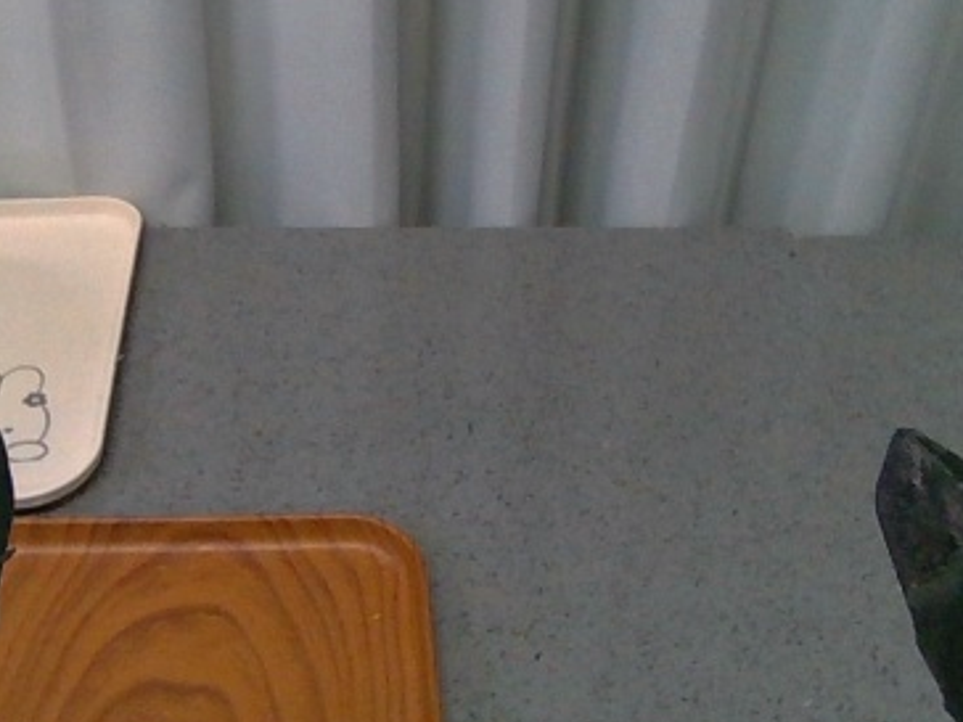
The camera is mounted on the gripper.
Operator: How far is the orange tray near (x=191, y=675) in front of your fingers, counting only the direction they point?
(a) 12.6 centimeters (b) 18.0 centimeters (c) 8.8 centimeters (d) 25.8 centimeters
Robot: b
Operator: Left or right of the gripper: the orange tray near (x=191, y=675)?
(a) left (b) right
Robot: a
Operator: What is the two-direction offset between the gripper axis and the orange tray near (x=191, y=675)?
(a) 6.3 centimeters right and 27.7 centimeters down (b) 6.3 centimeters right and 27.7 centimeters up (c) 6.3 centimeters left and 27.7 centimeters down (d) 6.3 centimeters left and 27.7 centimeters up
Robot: c
